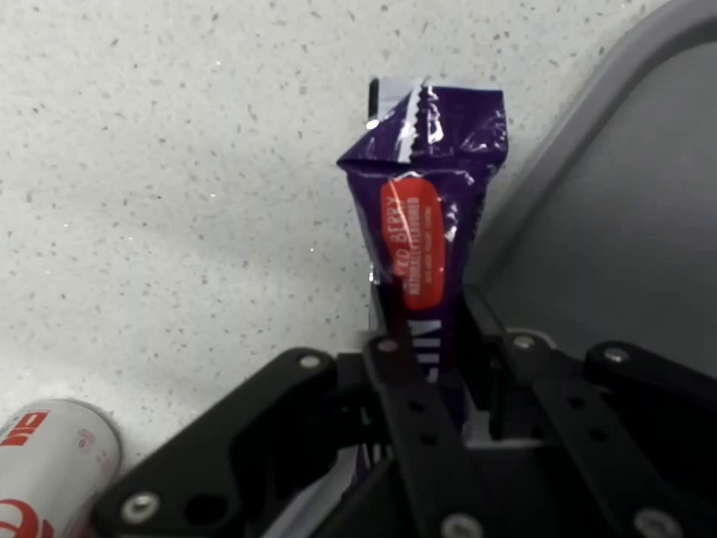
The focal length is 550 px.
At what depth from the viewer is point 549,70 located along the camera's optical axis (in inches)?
8.17

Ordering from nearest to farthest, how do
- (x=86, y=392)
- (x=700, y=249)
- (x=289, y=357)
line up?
(x=289, y=357) < (x=700, y=249) < (x=86, y=392)

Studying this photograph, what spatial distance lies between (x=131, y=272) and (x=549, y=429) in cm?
19.5

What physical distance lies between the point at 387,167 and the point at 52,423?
0.20 metres

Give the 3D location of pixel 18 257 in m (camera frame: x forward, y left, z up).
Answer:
(0.233, 0.150, 0.005)

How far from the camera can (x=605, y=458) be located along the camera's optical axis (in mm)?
84

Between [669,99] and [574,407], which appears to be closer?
[574,407]

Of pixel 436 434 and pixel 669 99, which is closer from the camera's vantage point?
pixel 436 434

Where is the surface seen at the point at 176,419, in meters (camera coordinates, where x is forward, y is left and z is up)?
(0.265, 0.089, -0.074)

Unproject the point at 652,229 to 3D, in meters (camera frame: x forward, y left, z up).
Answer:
(0.228, -0.118, 0.016)

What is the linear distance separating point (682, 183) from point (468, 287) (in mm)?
116

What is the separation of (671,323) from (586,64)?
11.7 cm

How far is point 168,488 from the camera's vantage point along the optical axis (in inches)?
3.25

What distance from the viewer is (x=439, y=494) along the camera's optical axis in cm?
7.6

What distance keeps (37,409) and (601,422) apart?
0.25 metres

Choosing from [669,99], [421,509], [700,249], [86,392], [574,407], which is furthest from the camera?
[86,392]

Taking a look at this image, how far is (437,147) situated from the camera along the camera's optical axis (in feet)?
0.46

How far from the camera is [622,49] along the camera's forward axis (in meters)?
0.19

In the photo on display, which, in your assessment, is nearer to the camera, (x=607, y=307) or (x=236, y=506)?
(x=236, y=506)

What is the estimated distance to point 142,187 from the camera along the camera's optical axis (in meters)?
0.22

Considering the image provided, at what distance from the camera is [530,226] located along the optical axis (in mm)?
227

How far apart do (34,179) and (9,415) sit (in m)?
0.12

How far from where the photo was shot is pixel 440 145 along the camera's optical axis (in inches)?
5.57
